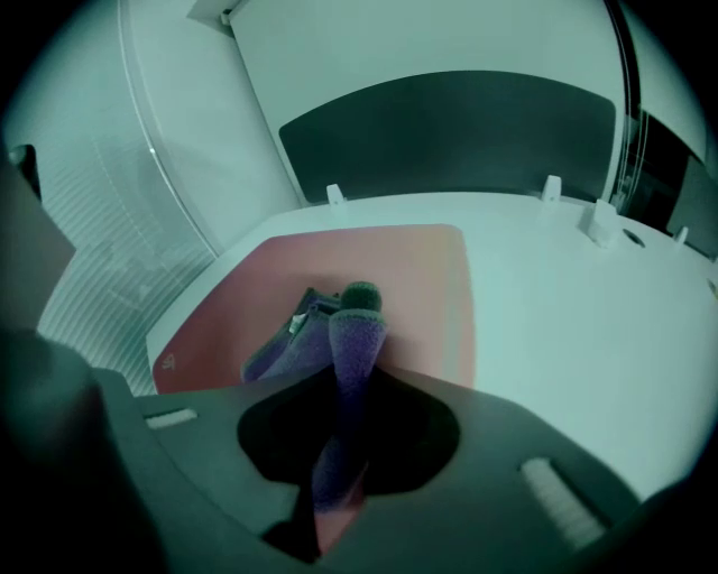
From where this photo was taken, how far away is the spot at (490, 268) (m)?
0.181 m
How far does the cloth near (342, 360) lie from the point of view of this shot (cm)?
9.1 cm
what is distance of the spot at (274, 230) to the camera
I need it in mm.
477 mm
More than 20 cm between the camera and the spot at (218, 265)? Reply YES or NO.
YES
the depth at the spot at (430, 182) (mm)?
351 mm
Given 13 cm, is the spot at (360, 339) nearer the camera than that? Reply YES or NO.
YES
